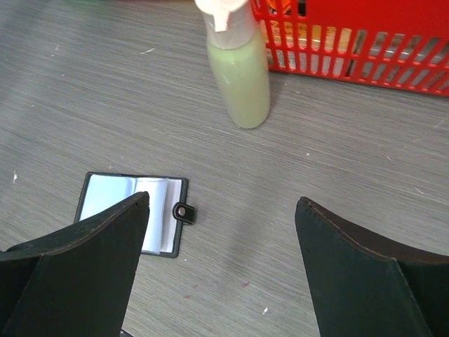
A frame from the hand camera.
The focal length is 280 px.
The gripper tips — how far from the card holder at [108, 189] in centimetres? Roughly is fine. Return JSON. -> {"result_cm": 28}
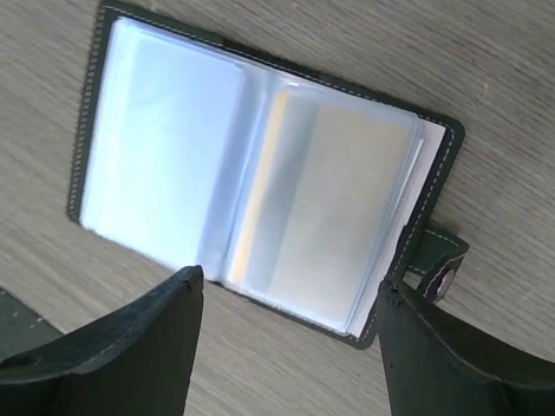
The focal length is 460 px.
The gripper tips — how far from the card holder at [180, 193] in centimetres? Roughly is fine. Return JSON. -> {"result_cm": 8}
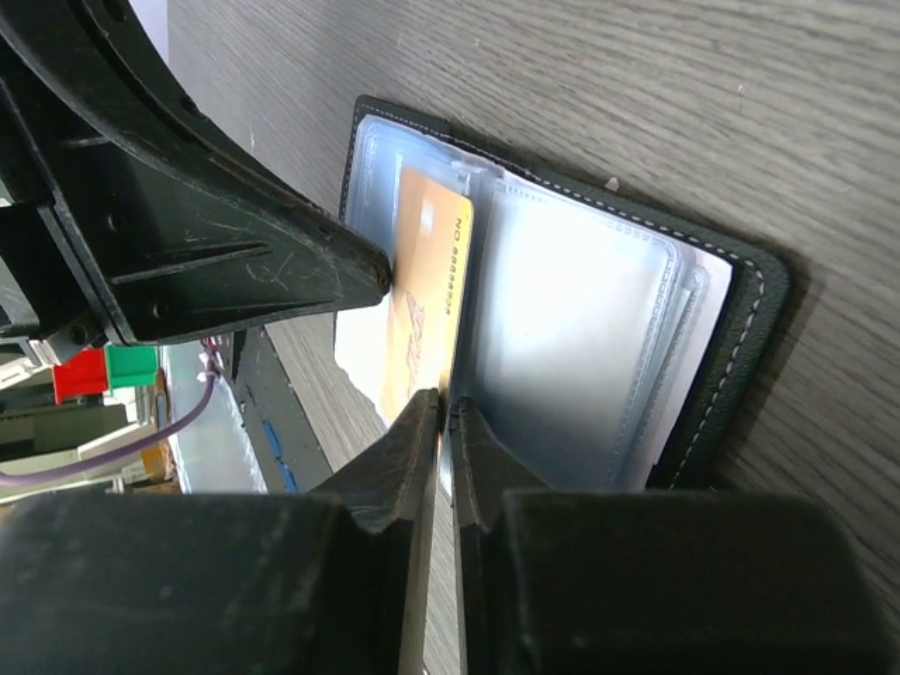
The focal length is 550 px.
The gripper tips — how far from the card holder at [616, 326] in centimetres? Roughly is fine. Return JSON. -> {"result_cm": 6}
